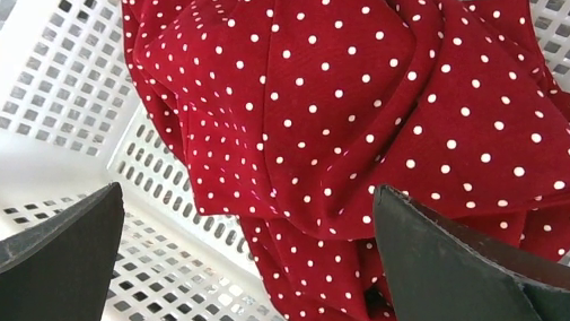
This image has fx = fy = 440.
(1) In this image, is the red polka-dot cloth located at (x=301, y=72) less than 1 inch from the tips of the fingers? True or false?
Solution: false
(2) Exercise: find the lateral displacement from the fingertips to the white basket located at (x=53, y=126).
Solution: left 5.3 inches
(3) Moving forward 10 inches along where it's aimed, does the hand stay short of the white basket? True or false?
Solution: false
